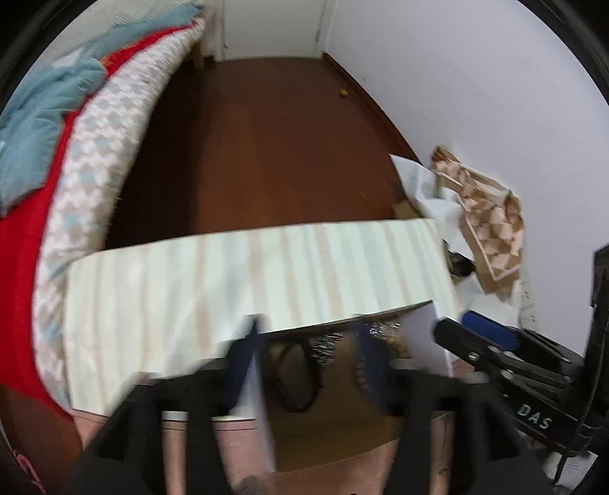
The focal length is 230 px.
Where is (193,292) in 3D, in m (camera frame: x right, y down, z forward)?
(-0.125, 0.037, 0.237)

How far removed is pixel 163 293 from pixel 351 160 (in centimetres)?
98.3

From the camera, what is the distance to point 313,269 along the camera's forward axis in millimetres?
274

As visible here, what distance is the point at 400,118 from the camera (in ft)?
3.298

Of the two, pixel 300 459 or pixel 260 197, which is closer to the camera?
pixel 300 459

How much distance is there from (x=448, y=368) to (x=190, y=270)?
0.969 ft

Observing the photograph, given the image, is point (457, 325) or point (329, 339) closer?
point (457, 325)

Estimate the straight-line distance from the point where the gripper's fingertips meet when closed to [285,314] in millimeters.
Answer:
123

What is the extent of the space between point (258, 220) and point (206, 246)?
548 millimetres

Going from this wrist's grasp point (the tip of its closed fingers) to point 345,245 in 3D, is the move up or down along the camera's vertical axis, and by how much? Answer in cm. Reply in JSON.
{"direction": "up", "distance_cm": 5.2}

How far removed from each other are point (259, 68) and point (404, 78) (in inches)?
43.63

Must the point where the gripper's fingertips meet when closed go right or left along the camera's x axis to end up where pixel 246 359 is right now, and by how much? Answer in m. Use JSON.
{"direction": "left", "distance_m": 0.023}

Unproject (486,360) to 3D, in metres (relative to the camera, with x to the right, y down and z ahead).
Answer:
(0.103, 0.058, 0.095)

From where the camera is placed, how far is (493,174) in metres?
0.591

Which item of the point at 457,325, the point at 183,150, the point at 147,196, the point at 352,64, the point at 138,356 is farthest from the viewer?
the point at 352,64

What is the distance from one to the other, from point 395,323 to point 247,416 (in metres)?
0.199

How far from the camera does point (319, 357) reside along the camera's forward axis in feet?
0.746

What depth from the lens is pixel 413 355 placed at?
0.766 ft

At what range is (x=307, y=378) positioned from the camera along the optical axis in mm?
223

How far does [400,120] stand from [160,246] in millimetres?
1240

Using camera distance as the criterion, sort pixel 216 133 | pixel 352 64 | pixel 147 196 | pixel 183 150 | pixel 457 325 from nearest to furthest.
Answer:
pixel 457 325
pixel 147 196
pixel 183 150
pixel 216 133
pixel 352 64

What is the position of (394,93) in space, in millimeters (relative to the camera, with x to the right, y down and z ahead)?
(478, -899, 971)

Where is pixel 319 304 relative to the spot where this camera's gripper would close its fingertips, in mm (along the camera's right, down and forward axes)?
(16, 16, 129)

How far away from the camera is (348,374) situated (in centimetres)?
23.1

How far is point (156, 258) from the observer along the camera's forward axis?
24.6 centimetres

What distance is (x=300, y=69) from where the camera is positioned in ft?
4.497

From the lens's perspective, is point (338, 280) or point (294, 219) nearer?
point (338, 280)
